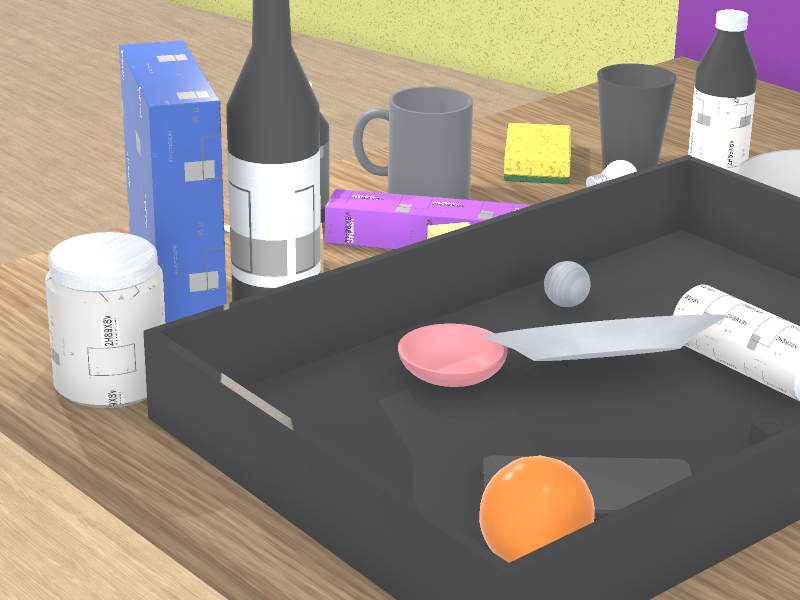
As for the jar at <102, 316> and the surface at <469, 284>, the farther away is the surface at <469, 284>.
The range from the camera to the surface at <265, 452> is 1.20 m.
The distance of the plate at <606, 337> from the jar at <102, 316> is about 0.37 m.
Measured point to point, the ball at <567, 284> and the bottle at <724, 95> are 0.32 m apart.
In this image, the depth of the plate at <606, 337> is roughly 1.27 m.
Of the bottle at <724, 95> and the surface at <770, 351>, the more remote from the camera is the bottle at <724, 95>.
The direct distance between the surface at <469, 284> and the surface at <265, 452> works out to 0.35 m.
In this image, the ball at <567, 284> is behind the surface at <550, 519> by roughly 0.38 m.
